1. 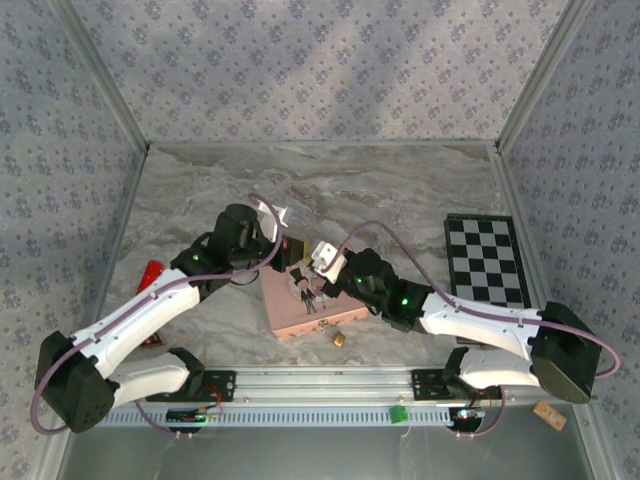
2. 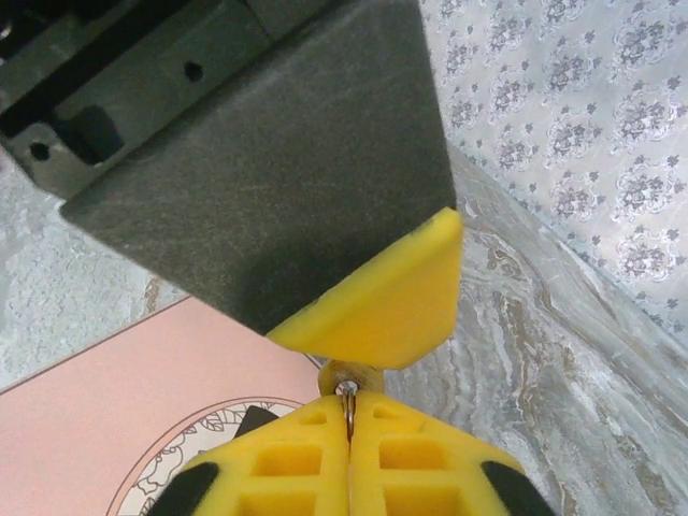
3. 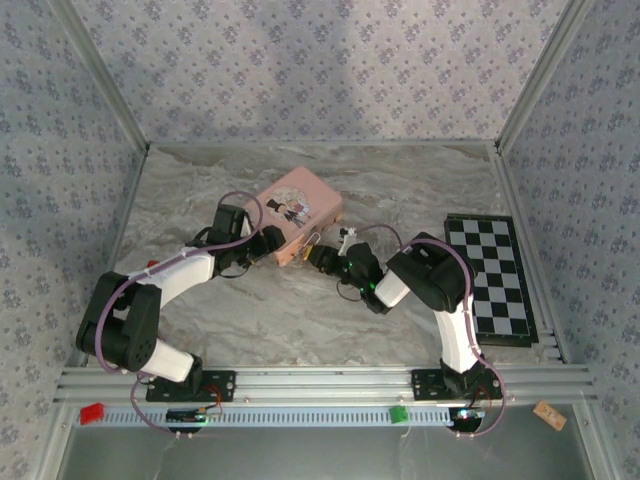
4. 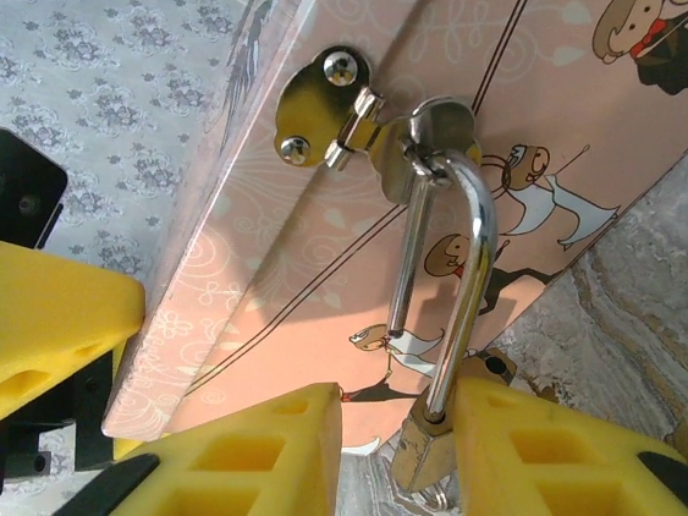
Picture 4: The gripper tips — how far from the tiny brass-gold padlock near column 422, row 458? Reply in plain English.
The tiny brass-gold padlock near column 422, row 458 is 15 millimetres away.
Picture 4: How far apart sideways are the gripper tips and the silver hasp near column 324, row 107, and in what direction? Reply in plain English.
Close to 12 millimetres left.
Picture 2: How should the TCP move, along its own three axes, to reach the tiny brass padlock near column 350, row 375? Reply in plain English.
That's 0 millimetres right, 9 millimetres up and 3 millimetres forward.
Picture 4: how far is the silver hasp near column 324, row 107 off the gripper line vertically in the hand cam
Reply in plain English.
It's 56 millimetres up.
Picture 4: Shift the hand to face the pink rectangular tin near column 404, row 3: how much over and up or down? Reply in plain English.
Translate 1 millimetre right and 71 millimetres up.
